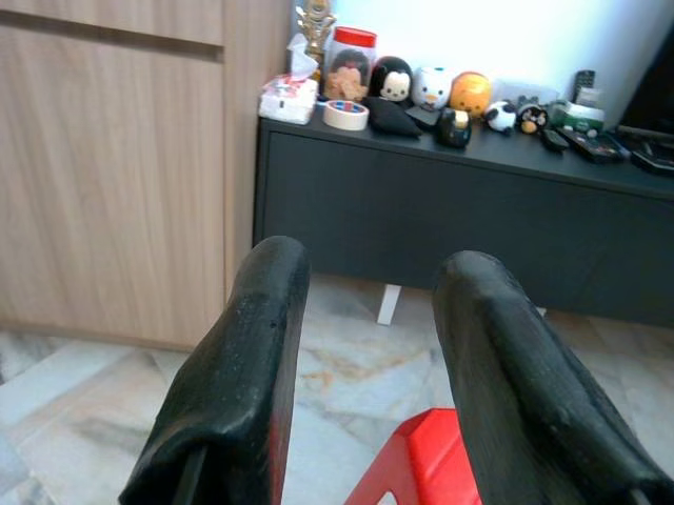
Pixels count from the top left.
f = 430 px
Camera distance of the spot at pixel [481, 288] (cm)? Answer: That's 8.1 centimeters.
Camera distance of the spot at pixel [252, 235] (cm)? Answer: That's 96.5 centimeters.
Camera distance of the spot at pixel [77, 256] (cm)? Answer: That's 81.3 centimeters.
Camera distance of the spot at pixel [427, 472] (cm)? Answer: That's 41.7 centimeters.
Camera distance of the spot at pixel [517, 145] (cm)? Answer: That's 97.0 centimeters.
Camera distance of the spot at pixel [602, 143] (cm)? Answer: That's 104.0 centimeters.
